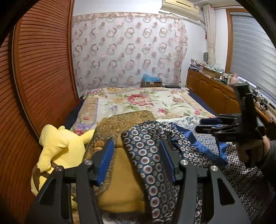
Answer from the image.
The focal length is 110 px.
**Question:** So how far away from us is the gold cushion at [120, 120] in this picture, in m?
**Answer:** About 0.294 m.

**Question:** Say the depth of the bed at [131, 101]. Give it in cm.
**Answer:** I'd estimate 109.8 cm.

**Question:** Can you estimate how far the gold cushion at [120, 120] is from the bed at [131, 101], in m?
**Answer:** It's about 0.818 m.

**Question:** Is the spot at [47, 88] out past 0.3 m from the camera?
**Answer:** Yep

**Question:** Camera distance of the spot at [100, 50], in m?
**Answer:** 1.550 m or so.

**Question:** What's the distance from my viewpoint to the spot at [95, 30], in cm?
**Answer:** About 131.4 cm.

